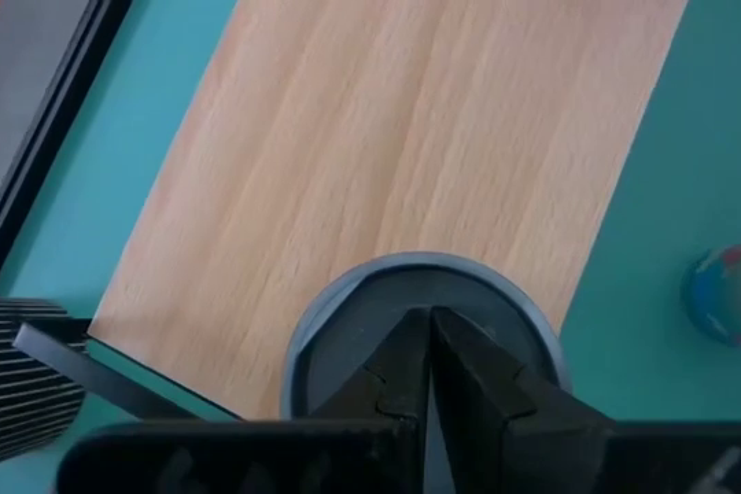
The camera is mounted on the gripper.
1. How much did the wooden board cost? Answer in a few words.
Can't tell from the photo.
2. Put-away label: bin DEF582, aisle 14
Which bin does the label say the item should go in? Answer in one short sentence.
The label says it should go in bin DEF582.
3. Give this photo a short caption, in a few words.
Gripper over a dark round object
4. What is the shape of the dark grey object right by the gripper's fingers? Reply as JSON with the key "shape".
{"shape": "round"}
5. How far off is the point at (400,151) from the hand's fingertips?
9.8 centimeters
